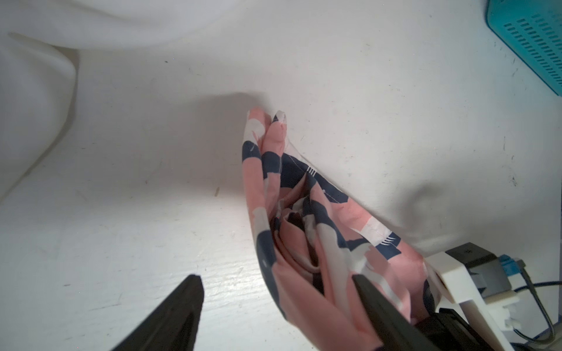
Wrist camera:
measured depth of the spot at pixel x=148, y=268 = 14.7 centimetres
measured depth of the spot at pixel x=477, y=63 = 28.4 centimetres
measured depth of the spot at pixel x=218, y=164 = 16.2 centimetres
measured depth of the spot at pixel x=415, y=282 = 21.2 centimetres
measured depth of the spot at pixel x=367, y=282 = 8.7 centimetres
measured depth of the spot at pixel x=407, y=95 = 23.5 centimetres
